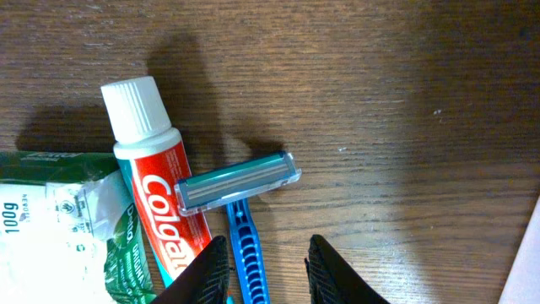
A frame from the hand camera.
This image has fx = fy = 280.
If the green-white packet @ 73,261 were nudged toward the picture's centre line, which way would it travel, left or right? right
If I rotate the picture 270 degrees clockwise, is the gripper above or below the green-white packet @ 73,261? above
